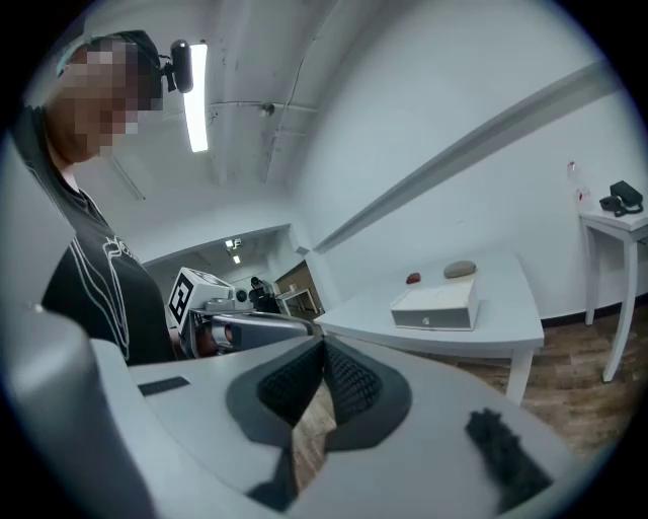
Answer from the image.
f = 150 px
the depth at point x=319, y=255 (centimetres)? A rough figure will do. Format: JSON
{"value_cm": 267}
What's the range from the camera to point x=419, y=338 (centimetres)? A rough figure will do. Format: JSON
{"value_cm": 34}
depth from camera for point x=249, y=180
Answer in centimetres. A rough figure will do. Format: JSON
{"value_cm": 246}
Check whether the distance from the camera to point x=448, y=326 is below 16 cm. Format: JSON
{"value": false}
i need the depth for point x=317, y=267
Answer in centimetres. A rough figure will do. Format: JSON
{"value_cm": 263}
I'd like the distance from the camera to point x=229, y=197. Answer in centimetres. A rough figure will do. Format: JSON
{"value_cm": 226}
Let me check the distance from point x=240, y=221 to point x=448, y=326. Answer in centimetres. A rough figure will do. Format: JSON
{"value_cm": 271}
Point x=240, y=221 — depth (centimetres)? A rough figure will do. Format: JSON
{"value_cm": 228}
